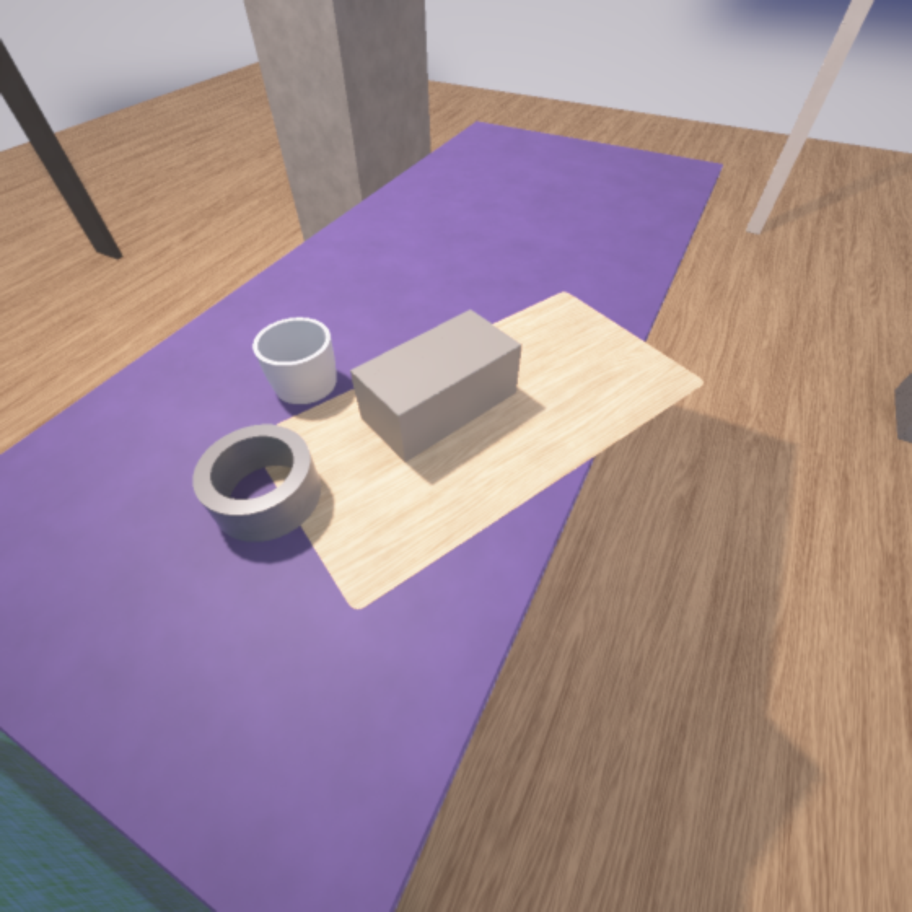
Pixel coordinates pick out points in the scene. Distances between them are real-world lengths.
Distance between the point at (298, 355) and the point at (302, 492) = 9.1 inches
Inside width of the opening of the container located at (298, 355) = 3.0 inches
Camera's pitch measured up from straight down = 39°
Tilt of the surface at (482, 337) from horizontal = 0°
